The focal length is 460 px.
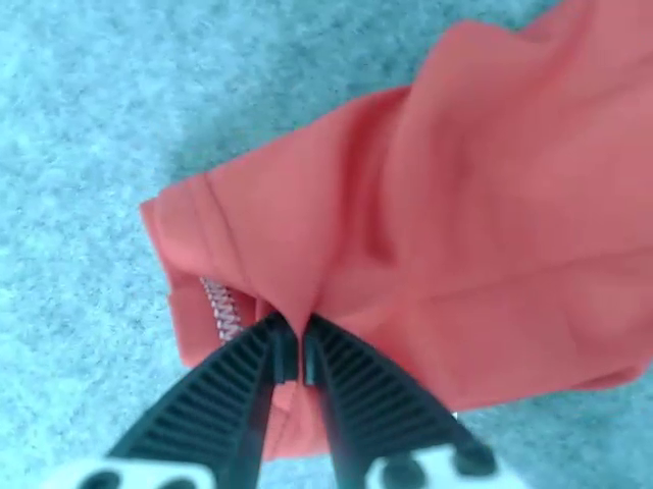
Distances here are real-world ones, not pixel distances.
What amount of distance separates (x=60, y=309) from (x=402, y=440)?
180 mm

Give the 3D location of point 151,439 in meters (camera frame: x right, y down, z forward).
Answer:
(-0.031, 0.035, 0.083)

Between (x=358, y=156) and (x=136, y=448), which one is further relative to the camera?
(x=358, y=156)

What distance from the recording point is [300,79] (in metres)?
0.177

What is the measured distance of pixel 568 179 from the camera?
15.7cm

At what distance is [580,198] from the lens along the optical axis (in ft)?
0.520

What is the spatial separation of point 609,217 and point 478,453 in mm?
119

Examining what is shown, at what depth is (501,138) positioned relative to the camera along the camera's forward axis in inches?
6.13

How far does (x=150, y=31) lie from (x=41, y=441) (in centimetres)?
19.6

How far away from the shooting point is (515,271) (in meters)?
0.165

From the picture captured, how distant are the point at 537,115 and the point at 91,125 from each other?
169mm

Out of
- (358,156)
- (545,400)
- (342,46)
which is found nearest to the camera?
(358,156)

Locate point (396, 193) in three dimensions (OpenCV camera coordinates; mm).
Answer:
(24, -17, 153)

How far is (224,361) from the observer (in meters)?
0.107

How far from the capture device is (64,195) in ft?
0.640

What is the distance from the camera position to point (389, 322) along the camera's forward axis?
0.163 m

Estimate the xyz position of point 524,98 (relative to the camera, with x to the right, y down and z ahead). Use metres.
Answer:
(0.066, -0.049, 0.153)

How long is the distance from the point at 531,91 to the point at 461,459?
0.124 m

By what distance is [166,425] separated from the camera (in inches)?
3.43

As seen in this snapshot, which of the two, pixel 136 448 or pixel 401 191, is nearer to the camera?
pixel 136 448

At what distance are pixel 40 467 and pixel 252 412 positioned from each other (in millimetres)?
194

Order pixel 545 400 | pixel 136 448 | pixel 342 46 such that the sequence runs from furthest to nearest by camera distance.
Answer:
1. pixel 545 400
2. pixel 342 46
3. pixel 136 448
